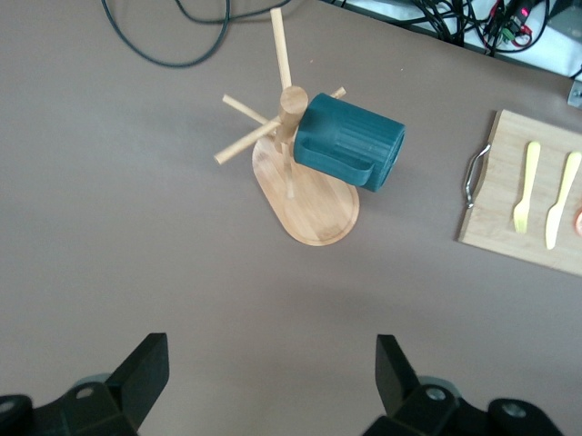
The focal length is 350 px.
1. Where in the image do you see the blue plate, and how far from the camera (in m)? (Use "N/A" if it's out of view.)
N/A
